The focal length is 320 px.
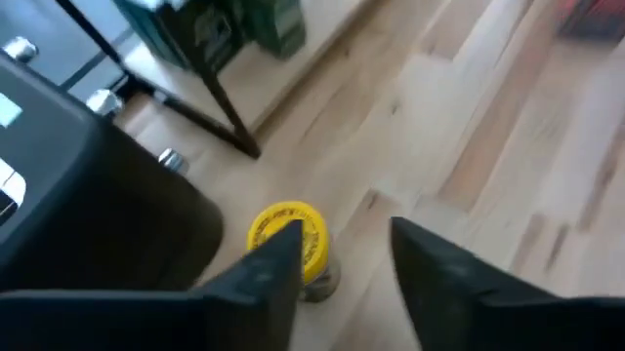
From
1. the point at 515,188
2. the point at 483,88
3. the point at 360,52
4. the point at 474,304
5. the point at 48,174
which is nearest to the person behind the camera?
the point at 474,304

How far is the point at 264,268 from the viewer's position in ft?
0.226

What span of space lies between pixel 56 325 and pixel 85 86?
1.505 ft

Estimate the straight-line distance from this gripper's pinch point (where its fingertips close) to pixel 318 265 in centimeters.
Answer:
7.1

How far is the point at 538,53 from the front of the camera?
0.348 m

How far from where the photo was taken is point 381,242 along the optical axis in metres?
0.279

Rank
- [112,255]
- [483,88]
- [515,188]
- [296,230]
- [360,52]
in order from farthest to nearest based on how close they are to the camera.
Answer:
[360,52] → [483,88] → [515,188] → [112,255] → [296,230]

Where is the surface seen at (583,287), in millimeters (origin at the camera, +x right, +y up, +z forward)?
(209, -85, 244)

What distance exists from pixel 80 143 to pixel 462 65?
14.25 inches

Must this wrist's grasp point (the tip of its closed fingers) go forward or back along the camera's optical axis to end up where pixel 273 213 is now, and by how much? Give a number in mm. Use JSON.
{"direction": "forward", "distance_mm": 78}

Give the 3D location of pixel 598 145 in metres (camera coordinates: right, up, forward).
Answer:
(0.264, 0.030, 0.292)

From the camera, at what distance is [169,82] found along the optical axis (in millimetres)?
337

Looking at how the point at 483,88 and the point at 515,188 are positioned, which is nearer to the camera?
the point at 515,188

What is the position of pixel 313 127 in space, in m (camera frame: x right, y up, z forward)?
(-0.001, 0.055, 0.342)

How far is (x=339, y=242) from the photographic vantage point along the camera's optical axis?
28.4 cm

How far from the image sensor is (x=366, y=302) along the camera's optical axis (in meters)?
0.259

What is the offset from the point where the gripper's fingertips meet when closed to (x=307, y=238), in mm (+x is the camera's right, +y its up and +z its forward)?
(-14, -15, 67)

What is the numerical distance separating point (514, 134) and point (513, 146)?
15 mm

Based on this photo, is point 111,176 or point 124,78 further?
point 124,78

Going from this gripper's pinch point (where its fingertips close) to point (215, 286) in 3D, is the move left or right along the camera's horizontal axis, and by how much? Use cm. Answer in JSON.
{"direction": "left", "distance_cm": 3.0}

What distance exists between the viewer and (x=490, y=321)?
0.053 meters

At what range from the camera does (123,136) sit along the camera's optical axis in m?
0.175

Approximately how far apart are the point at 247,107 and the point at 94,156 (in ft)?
0.554

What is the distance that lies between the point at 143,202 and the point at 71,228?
4.1 cm

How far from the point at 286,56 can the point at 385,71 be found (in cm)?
11.7

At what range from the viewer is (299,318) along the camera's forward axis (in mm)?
260

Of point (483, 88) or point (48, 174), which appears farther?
point (483, 88)
